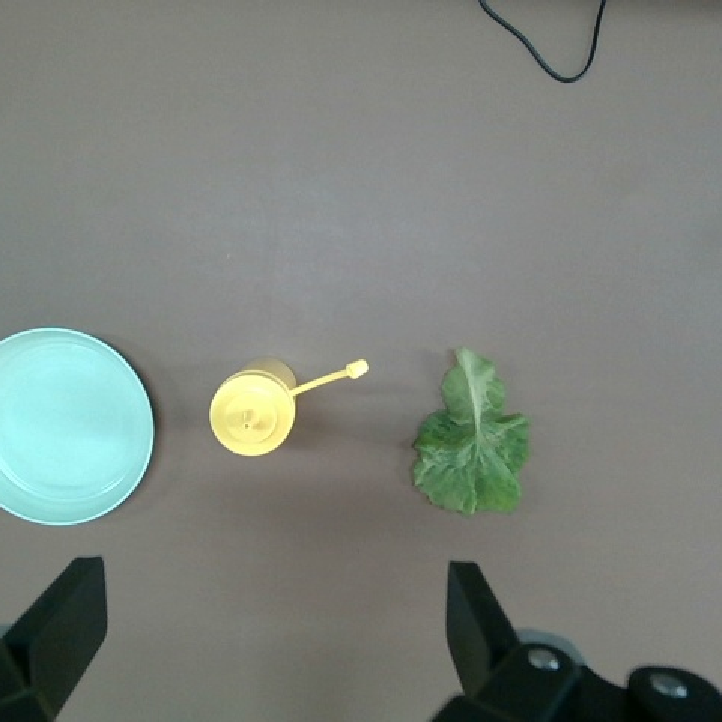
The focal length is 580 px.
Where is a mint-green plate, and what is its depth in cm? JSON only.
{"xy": [54, 414], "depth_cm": 59.2}
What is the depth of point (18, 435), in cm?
59.3
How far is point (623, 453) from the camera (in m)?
0.596
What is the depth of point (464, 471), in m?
0.586
